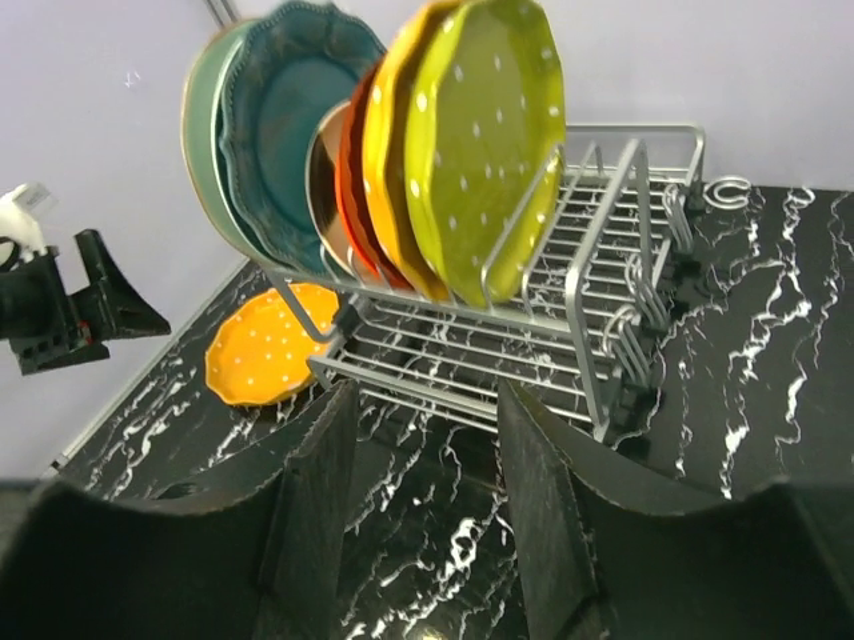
Which side of the yellow-green plate at pixel <485, 123> is the teal plate at pixel <300, 63> on in the image, left or right?
left
After a forward step of 200 millimetres, would the gripper's fingertips sit beyond the teal plate at pixel <300, 63>?
No
